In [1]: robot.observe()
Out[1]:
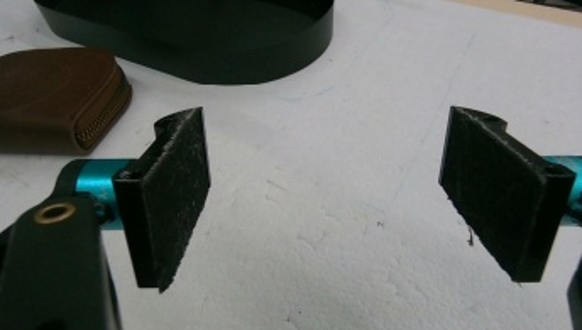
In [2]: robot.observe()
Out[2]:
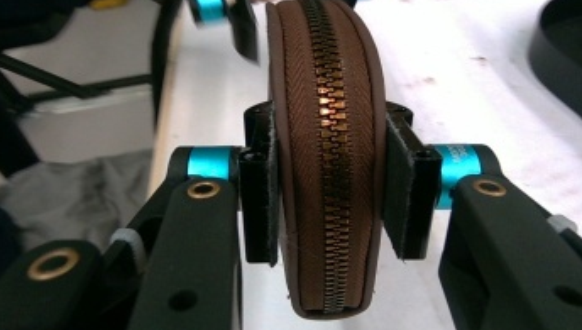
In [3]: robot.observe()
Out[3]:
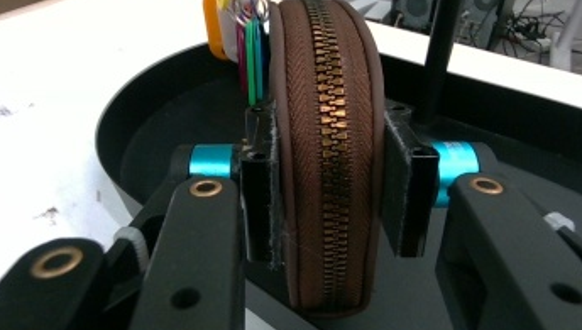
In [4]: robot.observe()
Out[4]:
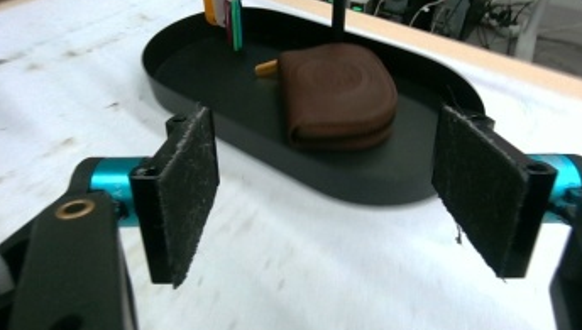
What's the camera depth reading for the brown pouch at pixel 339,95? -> Approx. 26.3 cm.
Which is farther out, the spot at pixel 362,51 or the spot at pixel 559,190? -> The spot at pixel 362,51.
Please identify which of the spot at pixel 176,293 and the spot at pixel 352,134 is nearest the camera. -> The spot at pixel 176,293.
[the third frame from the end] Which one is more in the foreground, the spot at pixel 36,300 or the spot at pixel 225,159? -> The spot at pixel 36,300.
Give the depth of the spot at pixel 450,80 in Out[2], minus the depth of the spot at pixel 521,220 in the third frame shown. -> 21.3 cm.
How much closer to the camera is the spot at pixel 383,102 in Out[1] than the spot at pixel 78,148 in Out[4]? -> 3.8 cm.
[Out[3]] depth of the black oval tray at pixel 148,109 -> Approx. 22.2 cm.
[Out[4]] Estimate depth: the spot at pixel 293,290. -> Approx. 19.7 cm.
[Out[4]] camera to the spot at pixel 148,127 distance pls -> Approx. 29.5 cm.
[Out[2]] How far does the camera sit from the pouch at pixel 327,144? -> Approx. 9.1 cm.
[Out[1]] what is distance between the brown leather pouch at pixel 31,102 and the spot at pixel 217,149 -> Approx. 11.6 cm.
